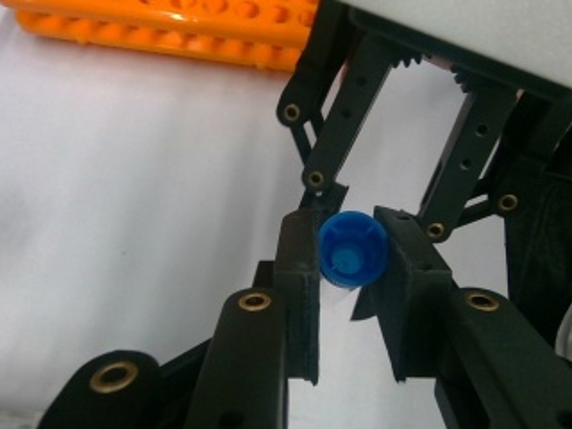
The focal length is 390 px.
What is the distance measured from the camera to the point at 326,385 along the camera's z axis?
0.23 meters

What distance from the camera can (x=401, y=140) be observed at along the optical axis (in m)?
0.29

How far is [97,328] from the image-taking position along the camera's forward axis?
24.2 centimetres

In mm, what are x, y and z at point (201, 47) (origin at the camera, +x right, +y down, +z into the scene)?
(-63, -126, 295)

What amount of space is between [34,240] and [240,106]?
16.7 centimetres

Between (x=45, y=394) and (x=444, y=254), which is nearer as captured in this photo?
(x=45, y=394)

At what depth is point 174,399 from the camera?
0.06m

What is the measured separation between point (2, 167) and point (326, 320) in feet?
0.80

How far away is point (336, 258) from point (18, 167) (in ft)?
0.89

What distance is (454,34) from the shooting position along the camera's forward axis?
0.09 m

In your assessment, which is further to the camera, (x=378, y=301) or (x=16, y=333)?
(x=16, y=333)

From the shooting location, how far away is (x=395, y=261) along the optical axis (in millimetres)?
85

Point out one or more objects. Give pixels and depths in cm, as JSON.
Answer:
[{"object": "blue cap", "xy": [353, 249], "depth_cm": 9.7}]

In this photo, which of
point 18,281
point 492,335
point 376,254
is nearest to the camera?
point 492,335

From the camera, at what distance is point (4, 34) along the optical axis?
1.044 feet

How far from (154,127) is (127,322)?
139mm

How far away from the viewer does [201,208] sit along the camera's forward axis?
0.888 ft

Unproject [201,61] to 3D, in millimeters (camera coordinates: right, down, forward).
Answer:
(-67, -122, 314)
